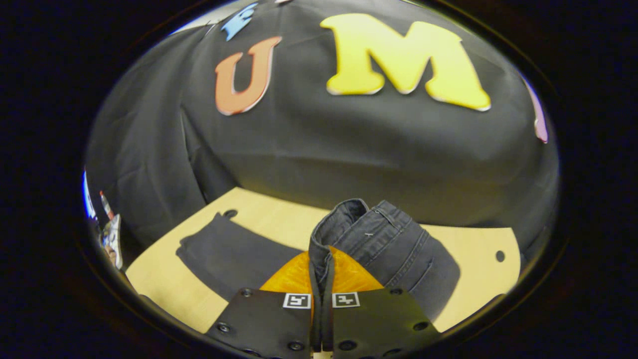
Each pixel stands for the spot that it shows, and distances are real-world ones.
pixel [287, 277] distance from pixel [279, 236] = 45 centimeters
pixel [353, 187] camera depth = 44 centimeters
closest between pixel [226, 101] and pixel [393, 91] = Pixel [393, 91]
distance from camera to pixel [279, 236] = 50 centimeters
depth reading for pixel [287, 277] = 9 centimeters
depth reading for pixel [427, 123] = 29 centimeters
